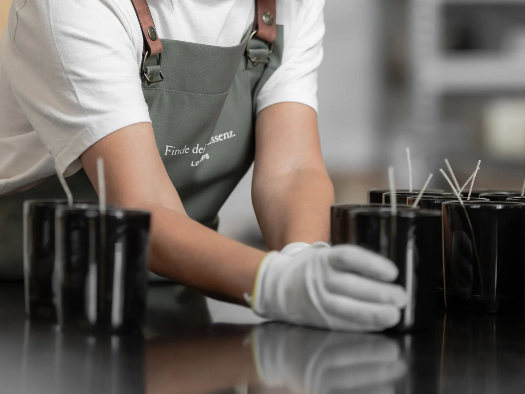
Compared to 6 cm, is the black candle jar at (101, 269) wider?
yes
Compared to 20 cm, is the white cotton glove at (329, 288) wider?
no
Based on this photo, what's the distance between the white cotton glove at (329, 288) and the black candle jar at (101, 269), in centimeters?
23.5 cm
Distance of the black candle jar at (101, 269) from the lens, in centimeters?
92.1 cm
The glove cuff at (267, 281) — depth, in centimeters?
102.9 cm
